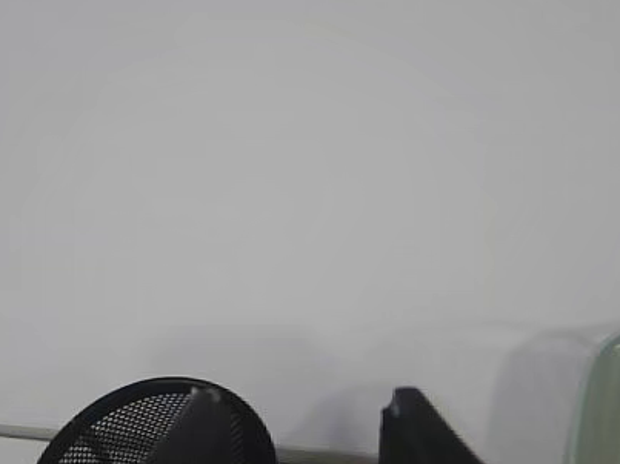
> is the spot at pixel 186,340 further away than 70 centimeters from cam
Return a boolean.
false
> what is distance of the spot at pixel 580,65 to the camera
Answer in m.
About 0.534 meters.
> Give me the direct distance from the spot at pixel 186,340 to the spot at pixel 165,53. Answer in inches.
About 11.5 inches, straight-line.
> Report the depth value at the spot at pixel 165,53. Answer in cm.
Close to 61.4 centimeters.
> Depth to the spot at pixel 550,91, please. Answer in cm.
Somewhere near 51.8 centimeters.
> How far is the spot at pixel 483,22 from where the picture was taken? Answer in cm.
Close to 58.8 centimeters.
